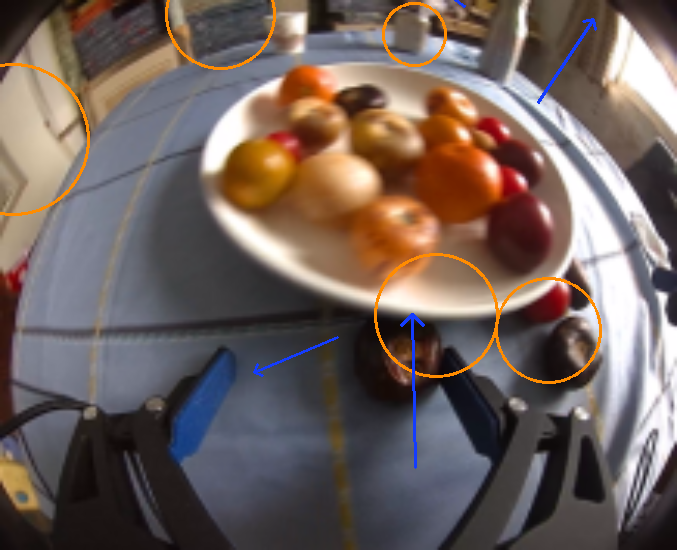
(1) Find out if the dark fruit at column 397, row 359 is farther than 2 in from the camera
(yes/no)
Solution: yes
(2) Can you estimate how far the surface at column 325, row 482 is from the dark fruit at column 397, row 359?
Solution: roughly 2.6 in
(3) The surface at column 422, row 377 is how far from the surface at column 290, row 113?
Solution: Roughly 6.6 in in a straight line.
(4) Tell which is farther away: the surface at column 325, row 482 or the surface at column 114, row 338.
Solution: Probably the surface at column 114, row 338.
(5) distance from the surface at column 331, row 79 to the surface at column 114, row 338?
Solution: Looks like 9.5 in.
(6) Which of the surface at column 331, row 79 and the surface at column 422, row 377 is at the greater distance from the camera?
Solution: It would be the surface at column 331, row 79.
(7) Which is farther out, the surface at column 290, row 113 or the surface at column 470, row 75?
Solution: It would be the surface at column 470, row 75.
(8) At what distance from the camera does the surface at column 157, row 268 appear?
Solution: The depth is 5.5 in.
